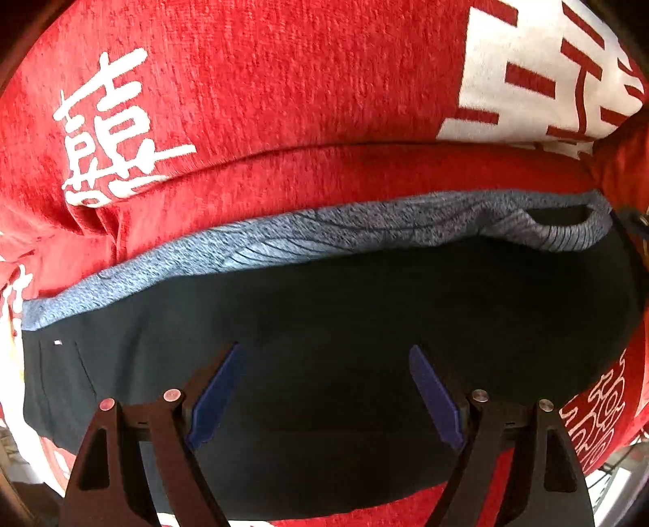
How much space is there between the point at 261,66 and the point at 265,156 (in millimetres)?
80

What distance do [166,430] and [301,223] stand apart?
5.41 inches

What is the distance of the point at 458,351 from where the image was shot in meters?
0.132

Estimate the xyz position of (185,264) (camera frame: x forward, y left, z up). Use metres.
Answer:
(0.159, 0.100, 0.008)

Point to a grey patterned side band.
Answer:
[284,239]

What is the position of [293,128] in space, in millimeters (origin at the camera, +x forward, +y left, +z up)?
(153, 23, 103)

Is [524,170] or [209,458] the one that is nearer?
[209,458]

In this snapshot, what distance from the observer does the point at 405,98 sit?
137mm

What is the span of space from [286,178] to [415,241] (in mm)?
107

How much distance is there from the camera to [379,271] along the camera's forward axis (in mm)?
159

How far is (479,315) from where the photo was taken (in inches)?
5.53

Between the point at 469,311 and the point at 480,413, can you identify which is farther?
the point at 469,311

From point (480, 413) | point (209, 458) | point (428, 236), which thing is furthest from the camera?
point (428, 236)

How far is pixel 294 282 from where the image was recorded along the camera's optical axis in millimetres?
157

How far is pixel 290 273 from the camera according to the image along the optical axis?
0.159 m

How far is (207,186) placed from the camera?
0.183 m

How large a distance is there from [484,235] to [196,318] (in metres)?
0.219

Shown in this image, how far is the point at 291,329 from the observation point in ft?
0.484
